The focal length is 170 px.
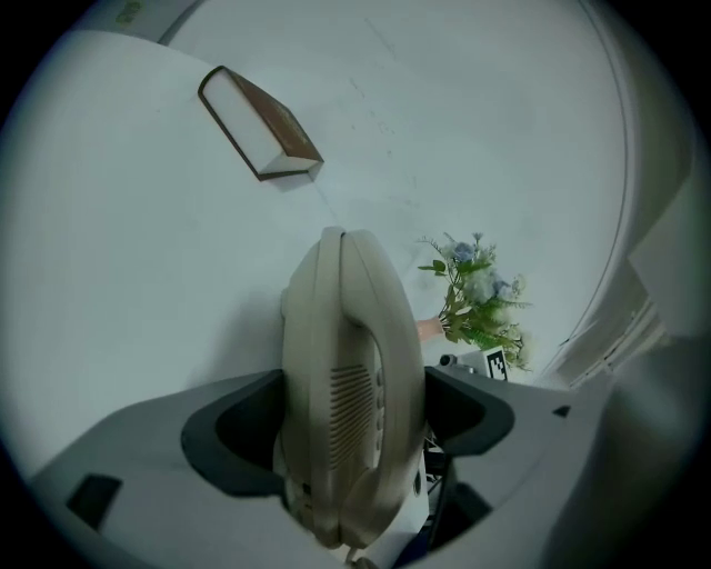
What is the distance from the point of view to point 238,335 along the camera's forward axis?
9.6cm

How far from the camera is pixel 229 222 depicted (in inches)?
4.57

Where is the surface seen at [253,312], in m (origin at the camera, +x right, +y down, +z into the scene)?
(-0.076, 0.022, 0.115)

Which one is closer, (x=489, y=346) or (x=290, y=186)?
(x=290, y=186)

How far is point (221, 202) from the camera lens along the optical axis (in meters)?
0.113

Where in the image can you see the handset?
(347,401)

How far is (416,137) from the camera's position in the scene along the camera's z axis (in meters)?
0.282

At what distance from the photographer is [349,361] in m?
0.081

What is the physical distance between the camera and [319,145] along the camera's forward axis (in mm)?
298

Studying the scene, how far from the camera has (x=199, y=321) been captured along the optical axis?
7.4 cm

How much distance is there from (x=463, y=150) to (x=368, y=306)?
1.495 ft

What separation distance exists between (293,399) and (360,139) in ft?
1.413

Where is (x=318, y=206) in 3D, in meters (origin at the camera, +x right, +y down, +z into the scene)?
(-0.073, -0.159, 0.319)

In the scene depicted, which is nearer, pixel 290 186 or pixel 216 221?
pixel 216 221

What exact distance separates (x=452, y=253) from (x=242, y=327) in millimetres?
323

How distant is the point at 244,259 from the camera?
12.2 centimetres

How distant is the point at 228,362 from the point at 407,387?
0.333ft

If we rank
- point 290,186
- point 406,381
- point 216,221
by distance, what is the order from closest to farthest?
1. point 406,381
2. point 216,221
3. point 290,186
